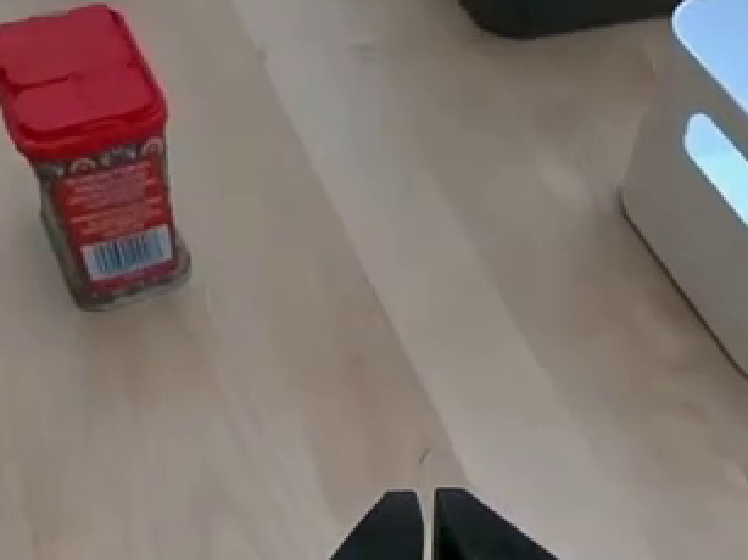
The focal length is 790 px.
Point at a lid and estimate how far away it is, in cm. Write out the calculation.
Pixel: (79, 88)
Endpoints: (1, 101), (142, 60)
Size in pixels = √((142 - 1)² + (101 - 60)²) = 147 px
True size ≈ 4.5 cm
Distance from the camera = focal length × true size / size in pixels = 790 × 4.5 / 147 = 24.2 cm
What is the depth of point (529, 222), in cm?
33.7
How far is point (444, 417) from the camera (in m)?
0.282
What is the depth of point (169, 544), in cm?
25.1
